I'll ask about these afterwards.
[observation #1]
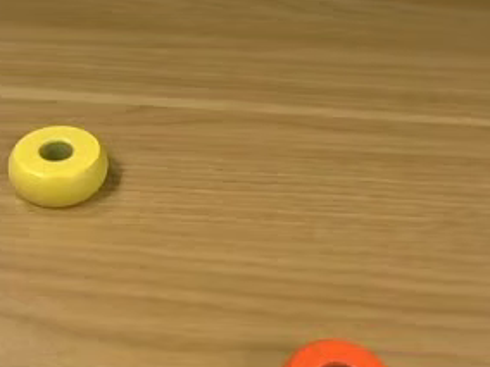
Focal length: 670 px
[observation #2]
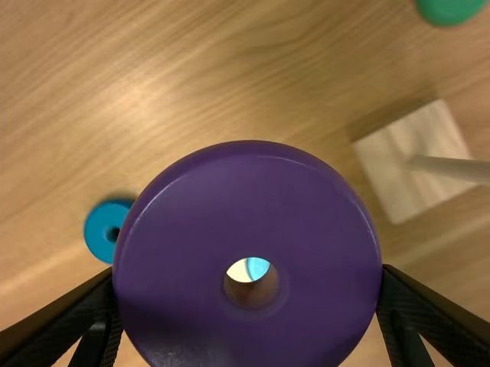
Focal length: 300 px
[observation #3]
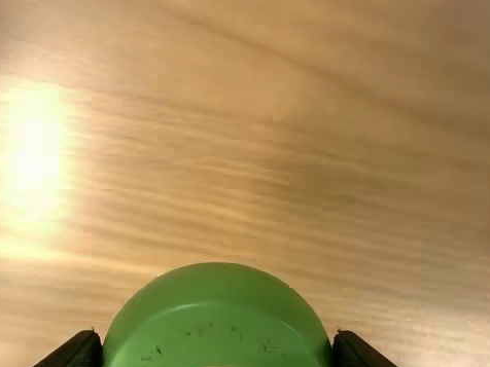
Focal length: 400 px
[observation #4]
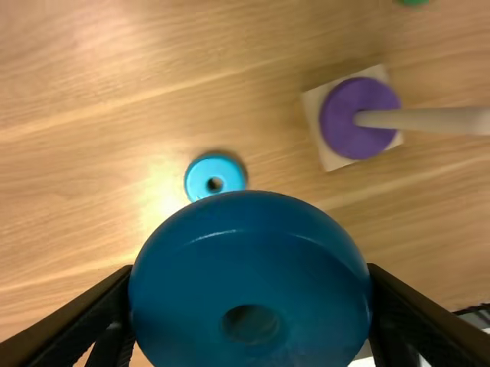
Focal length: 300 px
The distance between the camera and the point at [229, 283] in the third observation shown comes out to 3.3 inches.
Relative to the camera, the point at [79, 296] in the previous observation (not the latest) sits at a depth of 7.4 inches.
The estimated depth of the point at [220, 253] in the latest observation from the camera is 2.8 inches.
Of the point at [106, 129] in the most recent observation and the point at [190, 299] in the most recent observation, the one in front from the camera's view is the point at [190, 299] in the most recent observation.
